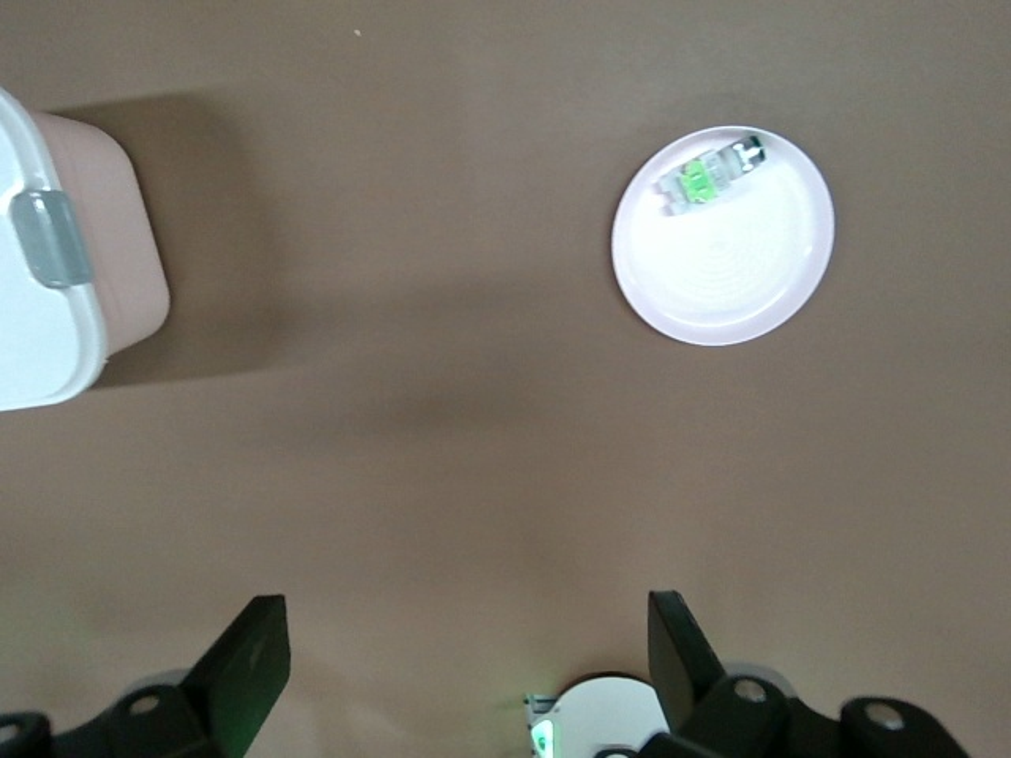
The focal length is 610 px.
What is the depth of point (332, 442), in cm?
62.8
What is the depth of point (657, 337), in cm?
56.9
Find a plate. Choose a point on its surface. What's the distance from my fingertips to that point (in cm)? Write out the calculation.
Where the fingertips would meet: at (468, 603), depth: about 16.4 cm
Plate: at (714, 275), depth: about 54.5 cm
Forward = object depth - fingertip depth = 54.5 - 16.4 = 38.1 cm
Right of the fingertips: about 19.5 cm
Down from the fingertips: about -15.4 cm
Distance = sqrt(forward^2 + right^2 + down^2) = sqrt(38.1^2 + 19.5^2 + (-15.4)^2) = 45.5 cm
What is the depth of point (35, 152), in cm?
40.5
